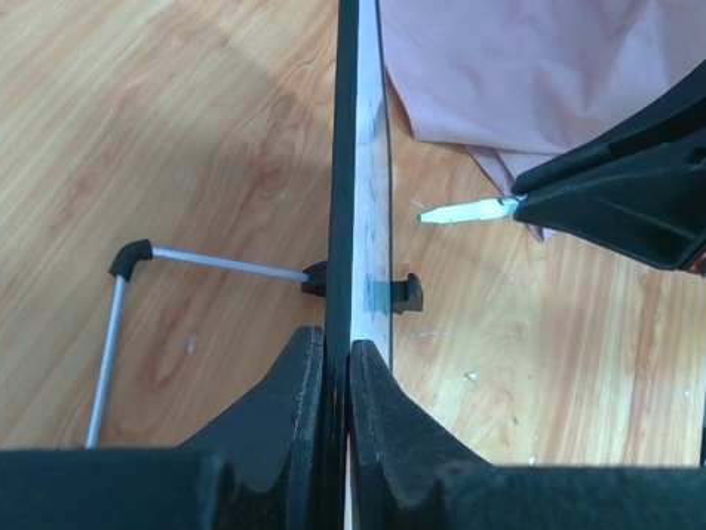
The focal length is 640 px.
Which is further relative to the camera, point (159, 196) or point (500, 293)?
point (500, 293)

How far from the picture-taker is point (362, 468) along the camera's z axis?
0.075 m

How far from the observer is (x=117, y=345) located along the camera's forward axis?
308 millimetres

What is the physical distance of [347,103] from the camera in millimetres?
162

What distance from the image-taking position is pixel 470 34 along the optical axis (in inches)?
18.86

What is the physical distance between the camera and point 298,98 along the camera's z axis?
16.32 inches

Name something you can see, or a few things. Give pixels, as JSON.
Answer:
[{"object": "wire strut", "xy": [109, 355]}]

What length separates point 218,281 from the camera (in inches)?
13.54

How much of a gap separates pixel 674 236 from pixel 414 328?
0.504 feet

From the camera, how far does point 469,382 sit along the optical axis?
394 mm

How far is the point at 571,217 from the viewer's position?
1.001 ft

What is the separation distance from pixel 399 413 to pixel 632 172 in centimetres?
22.5

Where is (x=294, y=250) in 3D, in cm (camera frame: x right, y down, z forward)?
(-3.4, -0.9, 37.2)

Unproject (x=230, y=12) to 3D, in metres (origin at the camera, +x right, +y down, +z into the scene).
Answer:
(-0.080, -0.164, 0.414)

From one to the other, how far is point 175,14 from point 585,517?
418mm

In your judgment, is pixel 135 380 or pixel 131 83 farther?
pixel 131 83

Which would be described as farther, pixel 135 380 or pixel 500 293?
pixel 500 293

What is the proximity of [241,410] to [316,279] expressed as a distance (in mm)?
271
